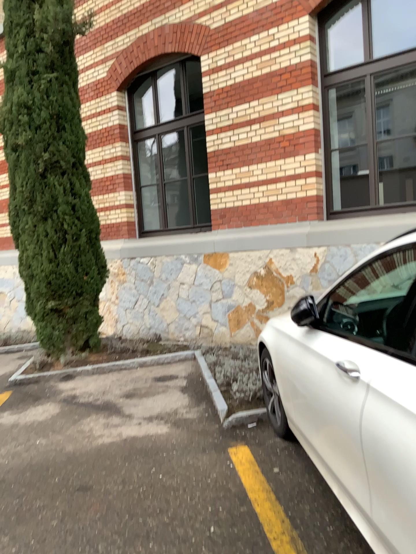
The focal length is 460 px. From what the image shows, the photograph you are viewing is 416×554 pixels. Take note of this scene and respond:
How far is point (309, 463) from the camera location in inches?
113

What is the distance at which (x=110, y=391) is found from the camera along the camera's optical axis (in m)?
4.88

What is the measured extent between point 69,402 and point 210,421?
5.37 ft

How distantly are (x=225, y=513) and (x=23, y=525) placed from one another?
3.69ft

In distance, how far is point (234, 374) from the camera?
437 cm

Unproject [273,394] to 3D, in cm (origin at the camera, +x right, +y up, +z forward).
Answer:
(47, -87, 325)

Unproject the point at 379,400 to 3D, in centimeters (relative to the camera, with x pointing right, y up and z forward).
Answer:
(57, -43, 152)

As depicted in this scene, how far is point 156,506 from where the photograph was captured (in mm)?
2635

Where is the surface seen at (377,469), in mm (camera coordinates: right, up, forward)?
(561, -657, 1518)

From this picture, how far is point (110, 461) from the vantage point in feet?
10.7

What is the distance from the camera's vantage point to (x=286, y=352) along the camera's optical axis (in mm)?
2779

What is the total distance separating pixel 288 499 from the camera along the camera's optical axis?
2559 mm

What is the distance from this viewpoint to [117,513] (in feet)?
8.54

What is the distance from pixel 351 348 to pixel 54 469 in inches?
93.5

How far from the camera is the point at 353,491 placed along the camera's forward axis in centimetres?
185
